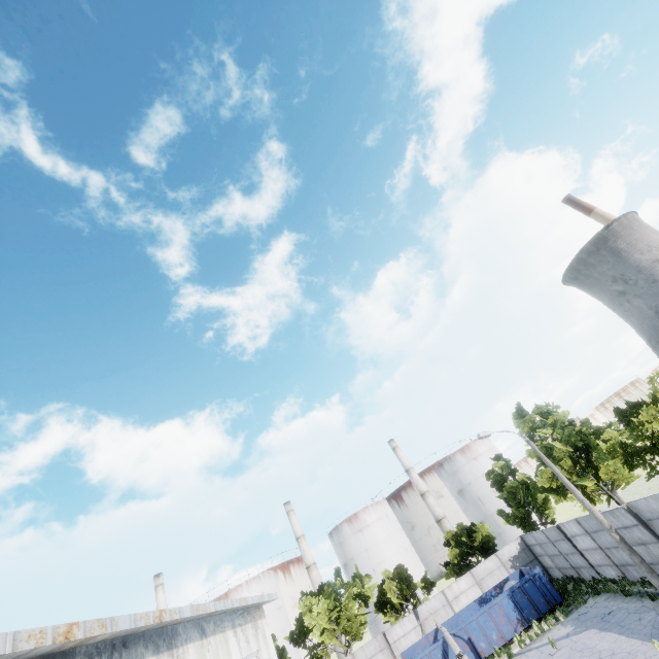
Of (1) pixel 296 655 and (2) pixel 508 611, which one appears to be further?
(1) pixel 296 655

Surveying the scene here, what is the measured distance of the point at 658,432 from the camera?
17469 mm

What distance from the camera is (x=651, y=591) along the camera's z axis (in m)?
17.1

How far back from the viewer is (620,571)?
65.9 feet

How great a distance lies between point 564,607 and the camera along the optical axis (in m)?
21.0

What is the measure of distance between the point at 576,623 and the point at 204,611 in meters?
23.7

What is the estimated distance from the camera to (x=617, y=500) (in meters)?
21.2

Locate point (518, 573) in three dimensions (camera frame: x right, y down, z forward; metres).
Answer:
(15.54, 20.02, 27.09)

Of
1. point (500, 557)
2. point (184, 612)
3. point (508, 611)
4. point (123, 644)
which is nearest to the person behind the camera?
point (123, 644)

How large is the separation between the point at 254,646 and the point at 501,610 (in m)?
22.3

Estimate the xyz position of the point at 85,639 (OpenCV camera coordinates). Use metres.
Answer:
(-3.15, 4.01, 4.26)

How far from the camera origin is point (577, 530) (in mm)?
22219

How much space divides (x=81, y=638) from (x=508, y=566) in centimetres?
3638

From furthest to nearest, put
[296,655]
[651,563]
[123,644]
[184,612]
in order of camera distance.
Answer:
1. [296,655]
2. [651,563]
3. [184,612]
4. [123,644]

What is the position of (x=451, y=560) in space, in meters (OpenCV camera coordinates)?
(11.77, 22.30, 31.78)

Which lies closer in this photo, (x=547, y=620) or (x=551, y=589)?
(x=547, y=620)

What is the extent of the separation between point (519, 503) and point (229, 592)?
50.6m

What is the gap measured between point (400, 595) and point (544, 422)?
2110 centimetres

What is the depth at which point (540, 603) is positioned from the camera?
22734 mm

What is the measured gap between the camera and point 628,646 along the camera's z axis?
1433cm

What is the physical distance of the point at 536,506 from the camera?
31.2 meters

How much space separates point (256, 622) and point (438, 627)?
73.5 ft

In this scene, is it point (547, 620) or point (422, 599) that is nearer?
point (547, 620)
